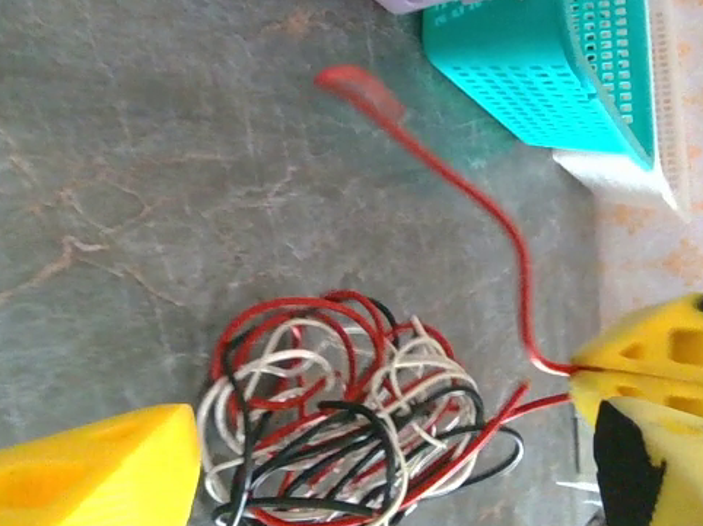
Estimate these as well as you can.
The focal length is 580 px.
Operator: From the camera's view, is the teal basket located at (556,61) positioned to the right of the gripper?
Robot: Yes.
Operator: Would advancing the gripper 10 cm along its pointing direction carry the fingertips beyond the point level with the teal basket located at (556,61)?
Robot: No.
